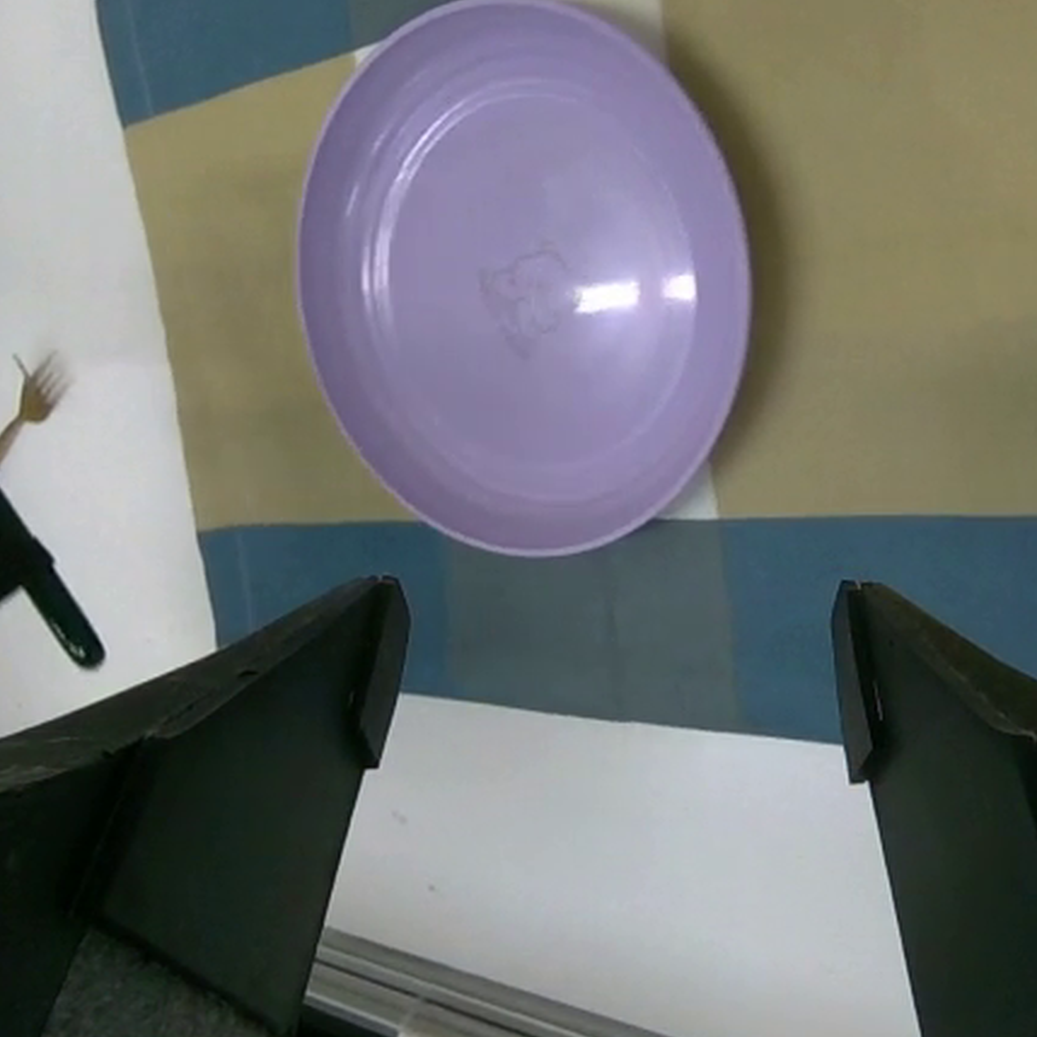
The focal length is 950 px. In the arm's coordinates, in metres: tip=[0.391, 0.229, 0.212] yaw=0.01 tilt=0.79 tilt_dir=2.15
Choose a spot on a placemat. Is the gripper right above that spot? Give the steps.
Placemat: at (999, 124)
Going straight down, the gripper lands at: (914, 425)
Gap right in the image ≈ 0.020 m
Gap up in the image ≈ 0.092 m
Image right, in the arm's axes = (cos(yaw), sin(yaw)) = (cos(0.01), sin(0.01)) = (1.000, 0.010)
Image up, in the arm's axes = (-sin(yaw), cos(yaw)) = (-0.010, 1.000)
Move = gap right × image right + gap up × image up = 0.020 × (1.000, 0.010) + 0.092 × (-0.010, 1.000) = (0.019, 0.092) m
Target = tip + move = (0.391, 0.229) + (0.019, 0.092) = (0.410, 0.321) m
Length of the move = √(0.019² + 0.092²) = 0.094 m
Lined up (within 0.02 m)? 0.094 ≥ 0.02, so no
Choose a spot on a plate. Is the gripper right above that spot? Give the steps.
Plate: at (525, 252)
Going straight down, the gripper lands at: (914, 425)
Gap right in the image ≈ -0.148 m
Gap up in the image ≈ 0.054 m
Image right, in the arm's axes = (cos(yaw), sin(yaw)) = (cos(0.01), sin(0.01)) = (1.000, 0.010)
Image up, in the arm's axes = (-sin(yaw), cos(yaw)) = (-0.010, 1.000)
Move = gap right × image right + gap up × image up = -0.148 × (1.000, 0.010) + 0.054 × (-0.010, 1.000) = (-0.149, 0.053) m
Target = tip + move = (0.391, 0.229) + (-0.149, 0.053) = (0.242, 0.282) m
Length of the move = √((-0.149)² + 0.053²) = 0.158 m
Lined up (within 0.02 m)? 0.158 ≥ 0.02, so no
